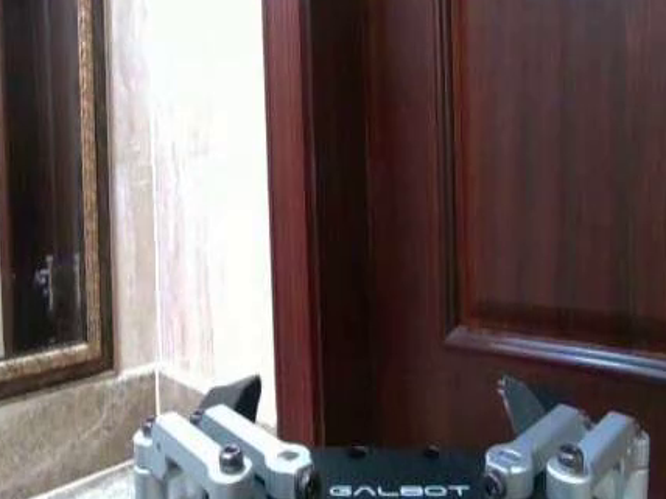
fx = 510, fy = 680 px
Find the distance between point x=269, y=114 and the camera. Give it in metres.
Approx. 0.659 metres.
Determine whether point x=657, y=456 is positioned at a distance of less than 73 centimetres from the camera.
Yes.
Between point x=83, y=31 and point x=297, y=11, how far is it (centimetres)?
Approx. 43.9 centimetres.
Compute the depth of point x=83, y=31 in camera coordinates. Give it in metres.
Approx. 0.849 metres.
